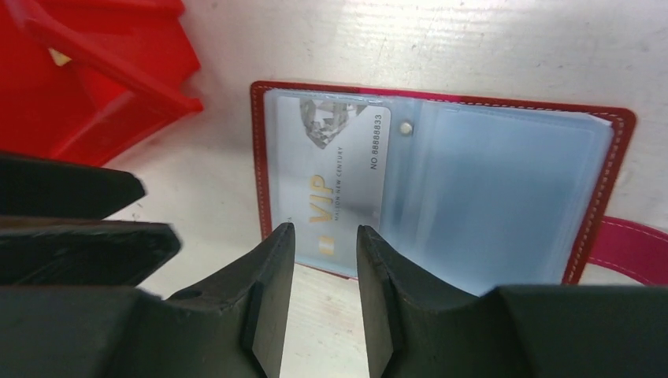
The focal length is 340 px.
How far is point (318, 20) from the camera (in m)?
0.15
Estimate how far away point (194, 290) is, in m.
0.08
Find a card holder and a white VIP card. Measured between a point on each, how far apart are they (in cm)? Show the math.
Card holder: pixel (479, 187), depth ≈ 14.0 cm
White VIP card: pixel (330, 134), depth ≈ 16.3 cm
Offset in the image plane ≈ 6.6 cm
Depth offset = 16.3 - 14.0 = 2.3 cm
Total distance = √(offset in the image plane² + depth offset²) = √(6.6² + 2.3²) = 7.0 cm
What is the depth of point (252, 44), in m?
0.17
